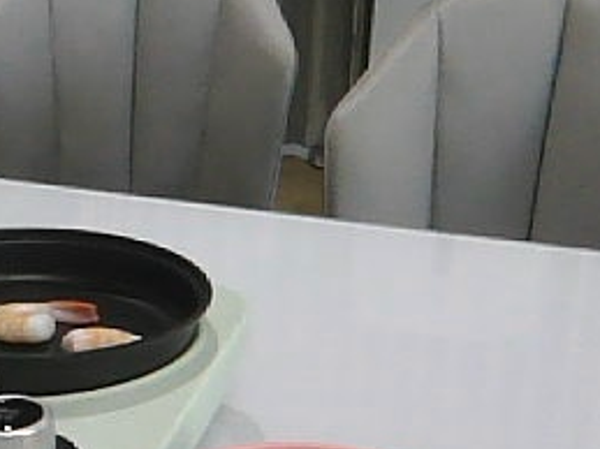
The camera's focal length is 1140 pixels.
How much farther from the camera is point (441, 241) than point (376, 315)? Tell me briefly.
I'd say 16.4cm.
does the camera sit more than 39cm from point (378, 332)
yes
What depth does the camera see point (239, 174) at? Tell me briefly.
Roughly 179.9cm from the viewpoint.
